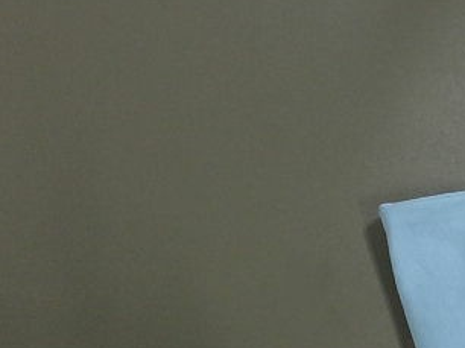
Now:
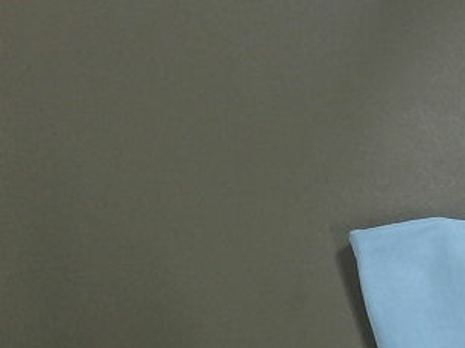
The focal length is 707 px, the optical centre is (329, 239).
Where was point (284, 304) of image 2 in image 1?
[312, 280]
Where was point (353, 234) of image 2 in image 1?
[383, 208]
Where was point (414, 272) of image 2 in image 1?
[446, 248]
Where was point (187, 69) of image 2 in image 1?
[211, 37]
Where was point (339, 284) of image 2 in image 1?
[369, 261]
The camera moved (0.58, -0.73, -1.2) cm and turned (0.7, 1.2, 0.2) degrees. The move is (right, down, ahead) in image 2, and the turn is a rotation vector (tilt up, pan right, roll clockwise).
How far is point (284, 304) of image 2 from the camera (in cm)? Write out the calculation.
Same point in image 1: (312, 280)
Lens distortion: small
Without the rotation = (312, 280) rotated by (-0.7, -1.2, -0.2) degrees = (297, 289)
Parallax in y = 289 - 304 = -15 px
Pixels from centre = 289 - 239 = 50 px
Depth = (focal length · move down - pixels from centre · move ahead) / parallax = (707 · (-0.73) - 50 · (-1.2)) / (-15) = (-516.11 - (-60)) / (-15) = -456.11 / (-15) = 30.4 cm
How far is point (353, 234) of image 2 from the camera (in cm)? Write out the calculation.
Same point in image 1: (383, 208)
Lens distortion: small
Without the rotation = (383, 208) rotated by (-0.7, -1.2, -0.2) degrees = (368, 217)
Parallax in y = 217 - 234 = -17 px
Pixels from centre = 217 - 239 = -22 px
Depth = (focal length · move down - pixels from centre · move ahead) / parallax = (707 · (-0.73) - (-22) · (-1.2)) / (-17) = (-516.11 - 26.4) / (-17) = -542.51 / (-17) = 31.9 cm
